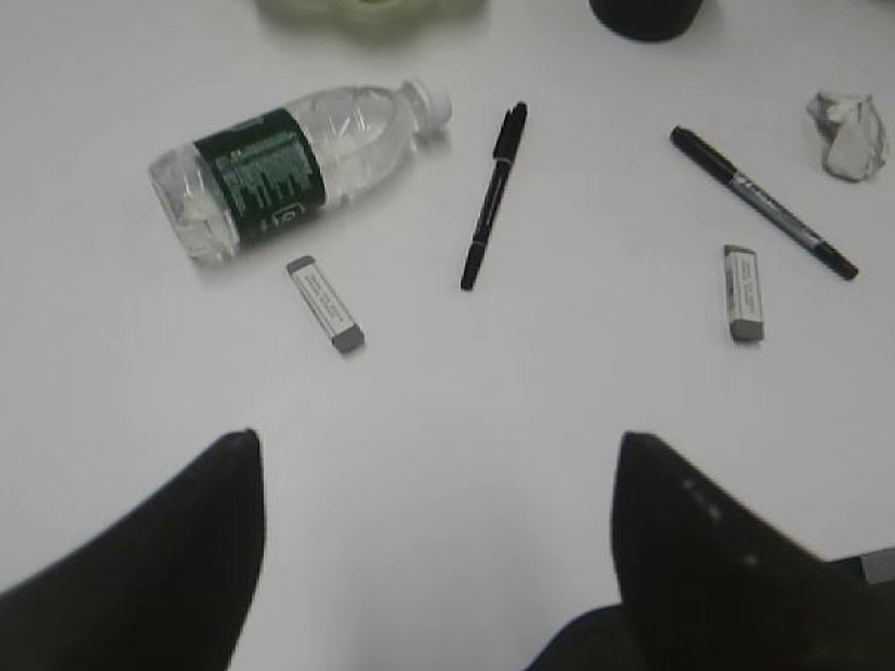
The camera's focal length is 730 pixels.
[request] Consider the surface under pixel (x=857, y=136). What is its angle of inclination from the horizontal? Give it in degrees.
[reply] 23 deg.
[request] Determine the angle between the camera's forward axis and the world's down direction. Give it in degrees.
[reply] 25 deg.
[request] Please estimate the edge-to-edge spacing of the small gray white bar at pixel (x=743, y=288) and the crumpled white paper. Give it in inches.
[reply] 3.8 inches.
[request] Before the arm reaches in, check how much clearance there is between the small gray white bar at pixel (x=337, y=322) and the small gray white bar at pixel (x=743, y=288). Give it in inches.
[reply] 8.1 inches.
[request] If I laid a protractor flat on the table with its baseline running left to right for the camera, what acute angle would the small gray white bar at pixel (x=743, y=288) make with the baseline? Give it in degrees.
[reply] 83 deg.
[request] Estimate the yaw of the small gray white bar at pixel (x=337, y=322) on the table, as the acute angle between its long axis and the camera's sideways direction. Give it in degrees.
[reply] 56 deg.
